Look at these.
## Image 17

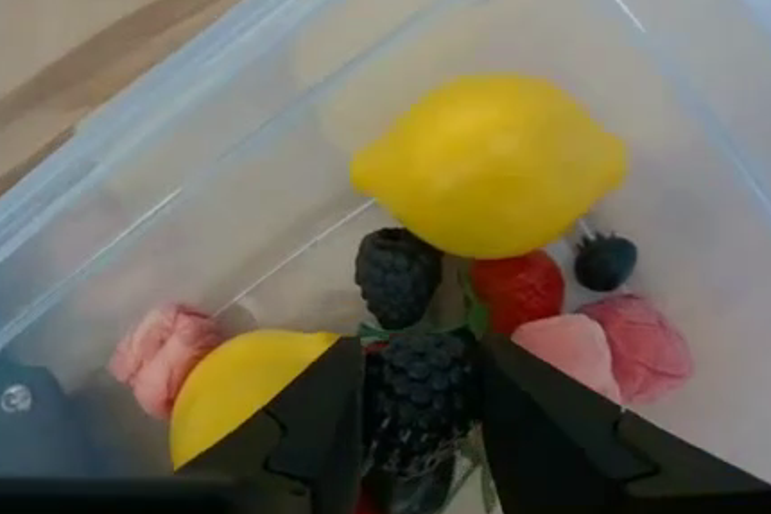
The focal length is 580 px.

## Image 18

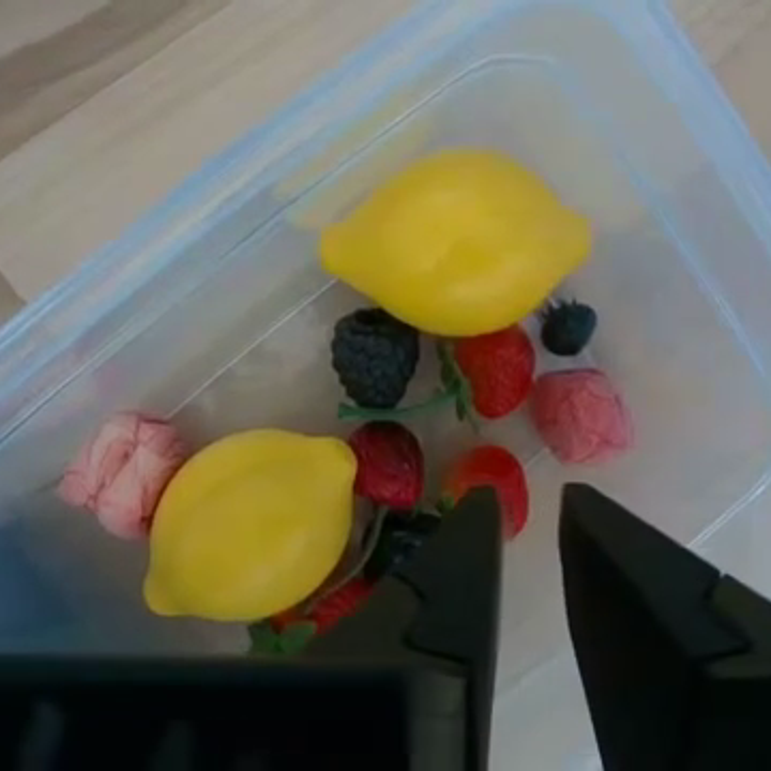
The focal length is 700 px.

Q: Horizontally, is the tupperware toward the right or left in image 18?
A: Right.
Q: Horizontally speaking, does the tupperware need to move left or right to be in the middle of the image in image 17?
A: Right.
